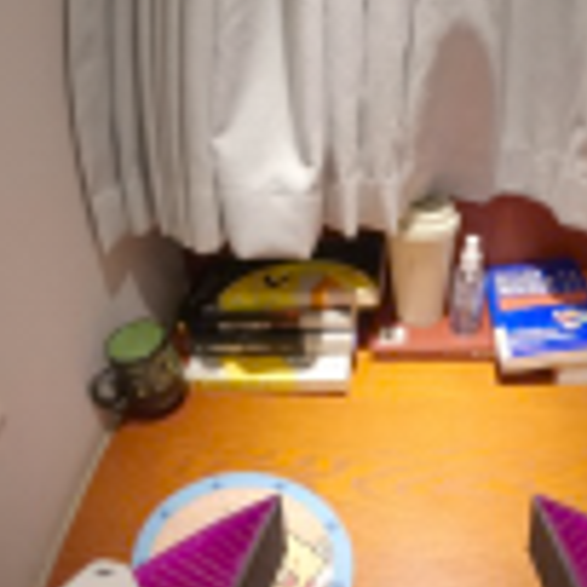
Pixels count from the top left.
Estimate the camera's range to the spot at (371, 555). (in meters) 0.411 meters
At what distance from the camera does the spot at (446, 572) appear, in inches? 15.0 inches
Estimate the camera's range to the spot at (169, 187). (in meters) 0.534 meters
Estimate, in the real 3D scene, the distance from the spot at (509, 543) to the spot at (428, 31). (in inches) 19.3 inches
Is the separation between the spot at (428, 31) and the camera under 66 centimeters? Yes
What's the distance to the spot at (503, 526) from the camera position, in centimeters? 40.5 centimeters
